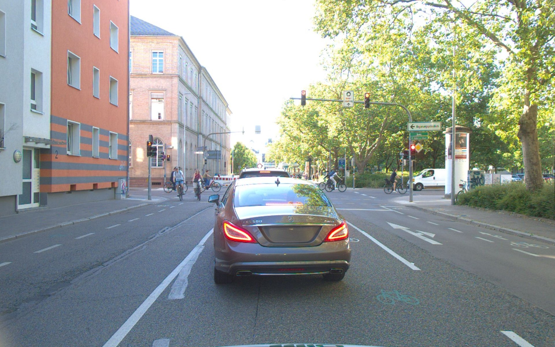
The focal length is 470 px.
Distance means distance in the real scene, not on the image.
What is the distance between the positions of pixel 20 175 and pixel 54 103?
3588 mm

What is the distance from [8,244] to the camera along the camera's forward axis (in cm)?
1040

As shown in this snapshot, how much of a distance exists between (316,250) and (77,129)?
1778cm

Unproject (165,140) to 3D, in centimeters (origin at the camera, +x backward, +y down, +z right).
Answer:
(-4415, -276, -1099)

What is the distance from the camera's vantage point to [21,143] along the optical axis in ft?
51.0

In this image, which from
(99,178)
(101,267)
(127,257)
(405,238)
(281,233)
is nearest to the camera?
(281,233)

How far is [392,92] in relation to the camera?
45910 millimetres

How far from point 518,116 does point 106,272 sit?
17.1 meters

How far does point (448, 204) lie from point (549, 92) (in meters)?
6.40

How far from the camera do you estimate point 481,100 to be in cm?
4707

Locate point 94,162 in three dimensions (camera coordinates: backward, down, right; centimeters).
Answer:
(-2209, -36, -885)

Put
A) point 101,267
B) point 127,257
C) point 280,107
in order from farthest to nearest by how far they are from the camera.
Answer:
point 280,107, point 127,257, point 101,267

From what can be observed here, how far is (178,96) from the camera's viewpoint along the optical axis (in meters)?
44.4

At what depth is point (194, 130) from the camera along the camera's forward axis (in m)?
52.9

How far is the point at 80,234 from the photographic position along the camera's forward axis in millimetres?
11842

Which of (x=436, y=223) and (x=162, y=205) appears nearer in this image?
(x=436, y=223)

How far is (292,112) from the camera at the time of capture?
7172 cm

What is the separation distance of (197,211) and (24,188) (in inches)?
245

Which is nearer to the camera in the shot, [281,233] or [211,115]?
[281,233]

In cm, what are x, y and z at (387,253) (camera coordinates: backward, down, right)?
(-905, 153, 204)

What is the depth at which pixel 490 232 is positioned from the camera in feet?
43.4

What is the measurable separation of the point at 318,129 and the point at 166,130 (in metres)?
26.5

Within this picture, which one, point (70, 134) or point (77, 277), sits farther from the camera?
point (70, 134)
